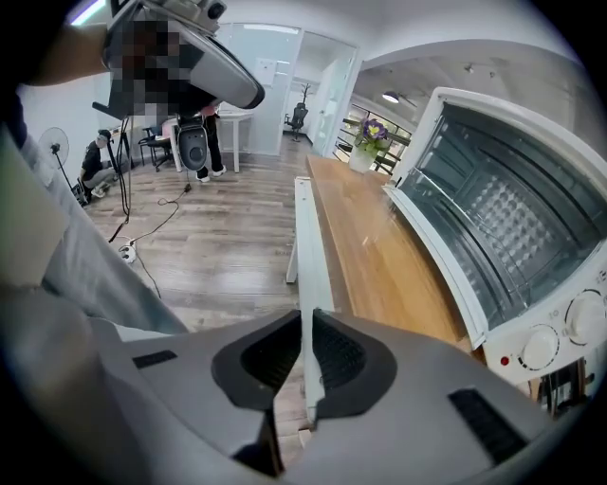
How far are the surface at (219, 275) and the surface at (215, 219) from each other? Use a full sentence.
A string stretched from the surface at (219, 275) to the surface at (215, 219) would measure 0.56 m.
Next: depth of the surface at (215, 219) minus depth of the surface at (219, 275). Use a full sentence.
The front-to-back separation from the surface at (219, 275) back to the surface at (215, 219) is 0.28 m.
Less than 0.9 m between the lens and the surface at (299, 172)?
No
